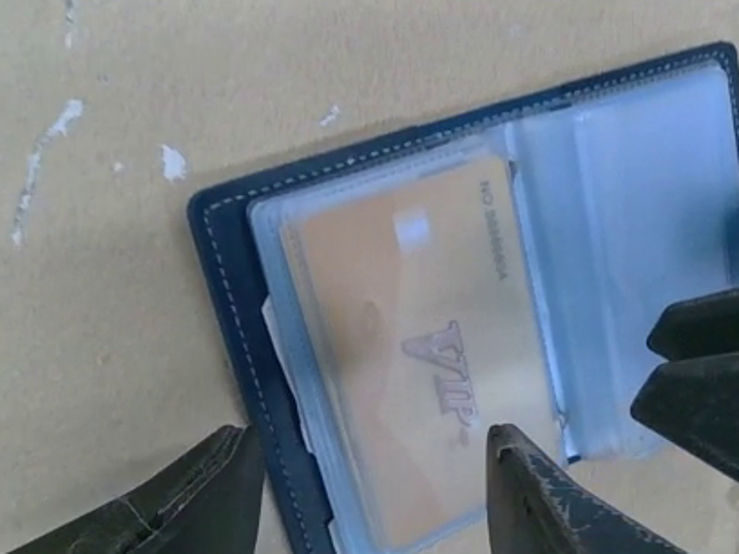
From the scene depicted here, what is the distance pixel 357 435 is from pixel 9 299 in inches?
3.18

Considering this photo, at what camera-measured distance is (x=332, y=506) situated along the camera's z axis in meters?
0.19

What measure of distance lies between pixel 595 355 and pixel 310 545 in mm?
91

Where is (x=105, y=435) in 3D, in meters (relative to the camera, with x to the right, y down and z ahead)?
(-0.056, 0.034, 0.167)

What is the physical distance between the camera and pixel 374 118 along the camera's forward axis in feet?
0.60

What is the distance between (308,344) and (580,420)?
85mm

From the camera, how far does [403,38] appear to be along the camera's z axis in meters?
0.18

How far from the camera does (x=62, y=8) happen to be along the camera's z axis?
15.3 cm

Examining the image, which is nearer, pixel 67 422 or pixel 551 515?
pixel 551 515

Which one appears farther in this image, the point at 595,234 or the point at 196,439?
the point at 595,234

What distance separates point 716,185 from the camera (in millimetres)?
219

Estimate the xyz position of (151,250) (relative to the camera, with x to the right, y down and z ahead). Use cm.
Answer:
(-4.5, -0.5, 16.6)

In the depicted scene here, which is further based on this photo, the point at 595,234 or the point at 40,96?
the point at 595,234

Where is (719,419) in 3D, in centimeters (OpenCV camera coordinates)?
(6.7, 2.7, 14.4)

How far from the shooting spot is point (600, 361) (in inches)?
8.30

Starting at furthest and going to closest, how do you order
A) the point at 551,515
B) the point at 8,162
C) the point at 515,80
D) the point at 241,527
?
the point at 515,80, the point at 8,162, the point at 241,527, the point at 551,515

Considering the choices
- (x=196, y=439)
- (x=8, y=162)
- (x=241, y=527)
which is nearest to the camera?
(x=241, y=527)

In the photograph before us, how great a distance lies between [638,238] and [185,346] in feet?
0.40

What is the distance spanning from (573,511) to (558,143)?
0.405 ft

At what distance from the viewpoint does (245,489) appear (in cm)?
12.9

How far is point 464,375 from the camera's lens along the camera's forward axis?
19.4cm

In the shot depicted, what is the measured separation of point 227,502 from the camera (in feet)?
0.38

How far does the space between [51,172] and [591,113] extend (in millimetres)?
131
